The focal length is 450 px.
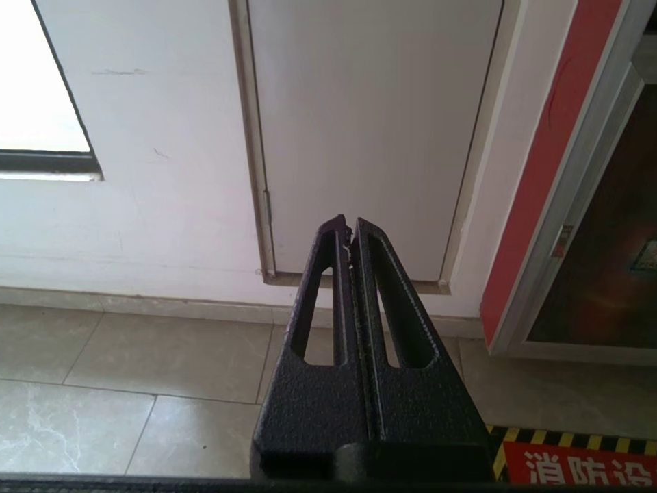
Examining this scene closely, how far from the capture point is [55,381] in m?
1.319

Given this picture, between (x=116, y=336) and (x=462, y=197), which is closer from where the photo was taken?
(x=462, y=197)

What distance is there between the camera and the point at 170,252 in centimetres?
132.6

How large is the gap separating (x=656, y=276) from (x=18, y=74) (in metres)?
1.581

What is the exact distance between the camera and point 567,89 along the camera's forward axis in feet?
2.798

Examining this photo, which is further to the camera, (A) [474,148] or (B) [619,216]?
(A) [474,148]

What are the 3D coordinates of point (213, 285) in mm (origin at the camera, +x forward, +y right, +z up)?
(1408, -371, -122)

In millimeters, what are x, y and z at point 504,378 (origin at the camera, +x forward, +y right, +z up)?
(1325, 518, -388)

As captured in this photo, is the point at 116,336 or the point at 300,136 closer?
the point at 300,136

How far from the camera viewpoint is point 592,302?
107.0 cm

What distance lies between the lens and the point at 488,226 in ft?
3.839

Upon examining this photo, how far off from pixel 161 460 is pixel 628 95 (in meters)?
1.308

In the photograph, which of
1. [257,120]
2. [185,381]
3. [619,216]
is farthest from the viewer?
[185,381]

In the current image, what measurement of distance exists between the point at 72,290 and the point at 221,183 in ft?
2.503

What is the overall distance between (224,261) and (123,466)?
0.617 m

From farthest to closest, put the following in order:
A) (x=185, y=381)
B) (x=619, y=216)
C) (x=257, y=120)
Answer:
(x=185, y=381) → (x=257, y=120) → (x=619, y=216)

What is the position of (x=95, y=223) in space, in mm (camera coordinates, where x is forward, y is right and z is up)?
(1276, -690, 69)

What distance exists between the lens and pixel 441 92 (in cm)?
98.9

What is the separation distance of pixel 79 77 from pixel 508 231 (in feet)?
3.556

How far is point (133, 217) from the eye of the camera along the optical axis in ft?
4.094

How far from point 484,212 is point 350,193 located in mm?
343

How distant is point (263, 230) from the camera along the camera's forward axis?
1281mm

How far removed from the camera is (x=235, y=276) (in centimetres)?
137.3
